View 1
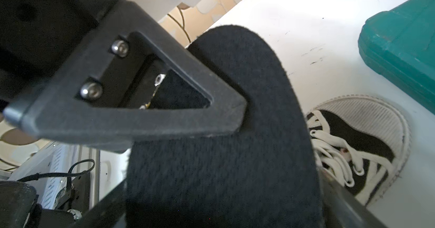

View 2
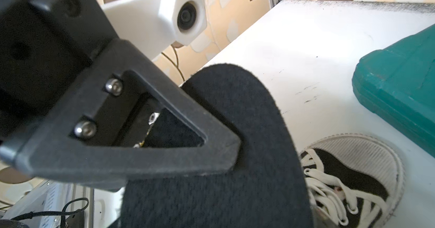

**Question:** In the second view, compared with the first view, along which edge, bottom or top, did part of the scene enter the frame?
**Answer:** Top

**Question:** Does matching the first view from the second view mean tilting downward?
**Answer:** Yes

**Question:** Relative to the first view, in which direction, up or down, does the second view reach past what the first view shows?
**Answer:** Up

